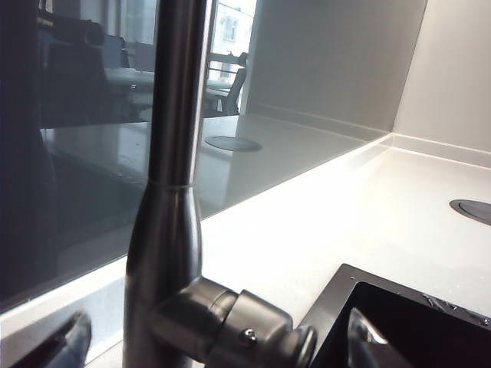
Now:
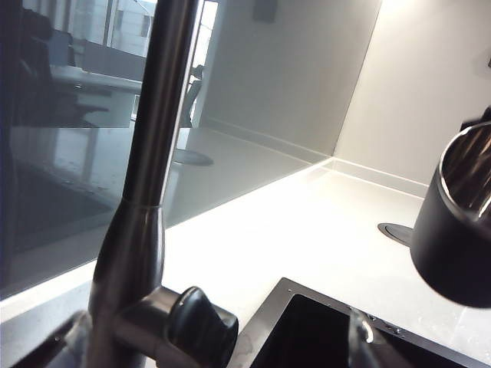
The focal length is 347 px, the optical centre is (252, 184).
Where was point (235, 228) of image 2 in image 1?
[288, 213]
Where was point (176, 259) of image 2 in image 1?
[227, 247]
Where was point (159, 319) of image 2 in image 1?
[200, 315]
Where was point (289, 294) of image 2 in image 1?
[352, 281]
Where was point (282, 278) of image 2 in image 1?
[342, 264]
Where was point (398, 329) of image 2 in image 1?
[486, 319]
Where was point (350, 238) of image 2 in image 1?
[419, 218]
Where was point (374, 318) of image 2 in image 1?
[454, 307]
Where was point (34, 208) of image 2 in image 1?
[68, 197]
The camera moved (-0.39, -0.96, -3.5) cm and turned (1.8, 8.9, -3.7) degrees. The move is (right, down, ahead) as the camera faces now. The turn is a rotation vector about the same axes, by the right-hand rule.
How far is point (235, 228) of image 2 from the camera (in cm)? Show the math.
Match in image 1: (288, 213)
Lens distortion: small
Corrected for the turn = (288, 213) rotated by (-1.8, -8.9, 3.7) degrees = (232, 224)
Disparity in y = 224 − 228 = -4 px, too small to triangulate
Estimated depth ≈ 57.6 cm
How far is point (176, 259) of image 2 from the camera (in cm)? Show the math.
Match in image 1: (227, 247)
Lens distortion: small
Corrected for the turn = (227, 247) rotated by (-1.8, -8.9, 3.7) degrees = (167, 256)
Disparity in x = 167 − 176 = -9 px, too small to triangulate
Estimated depth ≈ 42.3 cm
